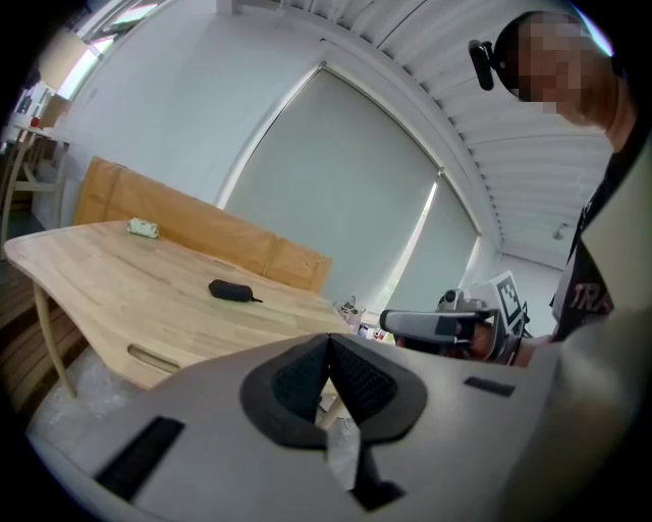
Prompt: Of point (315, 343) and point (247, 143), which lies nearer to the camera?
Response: point (315, 343)

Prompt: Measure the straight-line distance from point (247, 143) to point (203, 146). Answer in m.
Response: approx. 0.272 m

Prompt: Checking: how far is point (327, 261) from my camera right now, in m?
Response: approx. 1.073 m

